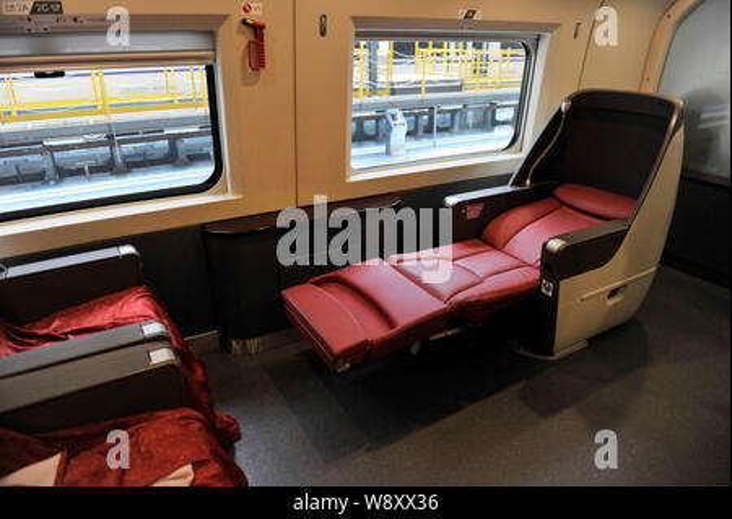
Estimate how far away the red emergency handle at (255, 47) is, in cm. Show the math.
Endpoints: (252, 18), (260, 70)
Actual size ≈ 26.4 cm
Size in pixels = √((260 − 252)² + (70 − 18)²) = 53 px
Focal length ≈ 480 px
Distance = focal length × actual size ÷ size in pixels = 480 × 26.4 ÷ 53 = 239.1 cm
